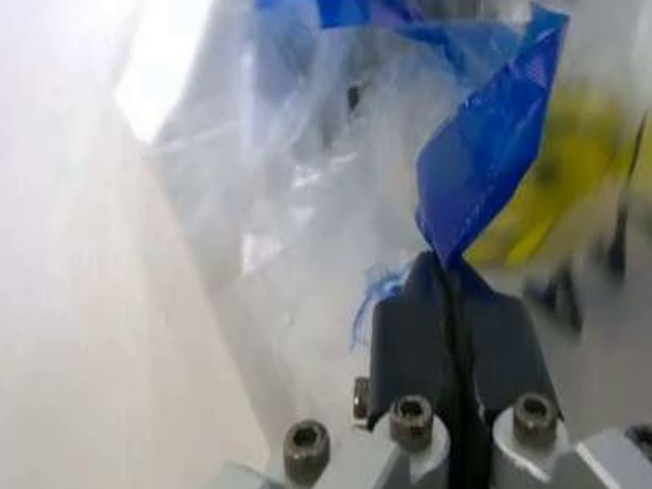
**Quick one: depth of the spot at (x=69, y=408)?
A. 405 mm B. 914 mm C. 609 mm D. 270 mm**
D. 270 mm

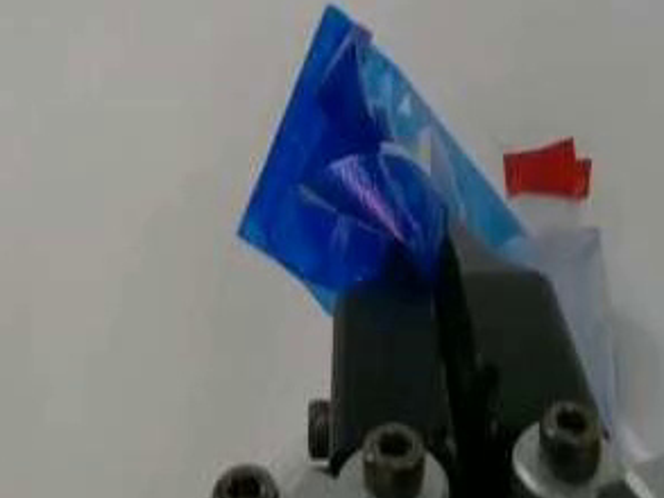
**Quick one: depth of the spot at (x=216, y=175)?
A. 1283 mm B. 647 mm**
B. 647 mm

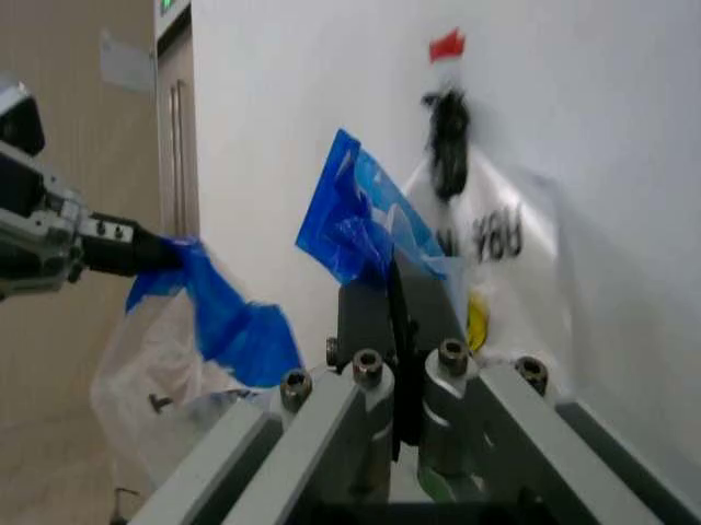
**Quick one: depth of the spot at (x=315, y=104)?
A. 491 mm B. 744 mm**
B. 744 mm

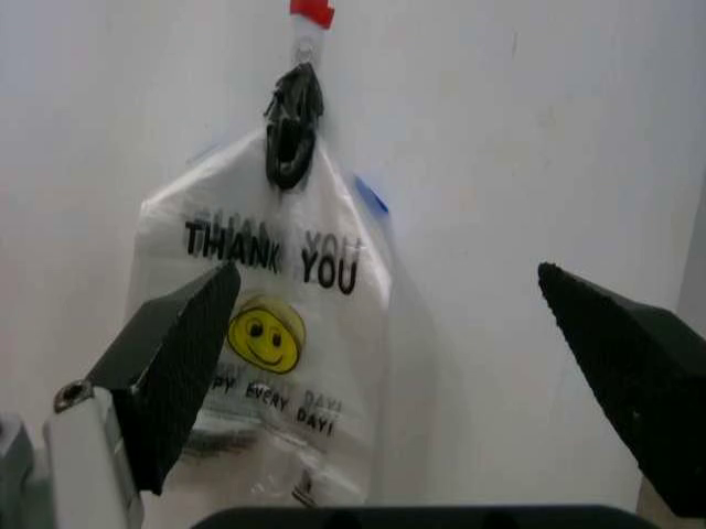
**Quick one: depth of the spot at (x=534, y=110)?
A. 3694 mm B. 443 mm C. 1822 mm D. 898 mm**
B. 443 mm

